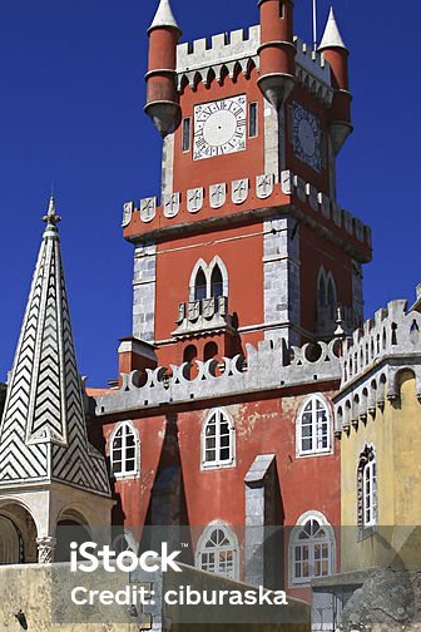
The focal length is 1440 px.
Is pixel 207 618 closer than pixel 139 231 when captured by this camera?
Yes

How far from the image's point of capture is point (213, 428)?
110 feet

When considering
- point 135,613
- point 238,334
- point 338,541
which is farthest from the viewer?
point 238,334

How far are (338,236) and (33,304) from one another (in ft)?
44.6

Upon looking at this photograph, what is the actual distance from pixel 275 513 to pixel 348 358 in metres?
4.06

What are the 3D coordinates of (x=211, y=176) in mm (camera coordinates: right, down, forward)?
(14, -4277, 44206)

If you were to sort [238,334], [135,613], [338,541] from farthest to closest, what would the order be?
[238,334] → [338,541] → [135,613]

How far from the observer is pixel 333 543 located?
30768 millimetres

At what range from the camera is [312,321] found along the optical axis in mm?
41647

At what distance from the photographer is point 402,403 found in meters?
27.0

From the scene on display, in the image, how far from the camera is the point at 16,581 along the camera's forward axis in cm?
2375

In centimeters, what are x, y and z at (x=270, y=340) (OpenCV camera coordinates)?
(137, 56, 3314)

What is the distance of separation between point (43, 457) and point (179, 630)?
8.95 metres

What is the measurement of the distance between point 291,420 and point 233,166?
13692 millimetres

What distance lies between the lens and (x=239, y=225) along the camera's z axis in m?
42.0

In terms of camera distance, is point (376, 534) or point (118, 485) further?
point (118, 485)

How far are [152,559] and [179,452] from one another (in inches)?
417

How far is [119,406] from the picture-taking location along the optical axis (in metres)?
34.8

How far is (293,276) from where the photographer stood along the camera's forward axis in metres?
41.0

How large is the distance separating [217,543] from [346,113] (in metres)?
19.5

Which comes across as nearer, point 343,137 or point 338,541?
point 338,541

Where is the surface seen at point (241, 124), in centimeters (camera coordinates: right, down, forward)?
(93, -584, 4420)

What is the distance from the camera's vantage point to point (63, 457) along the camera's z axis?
103ft
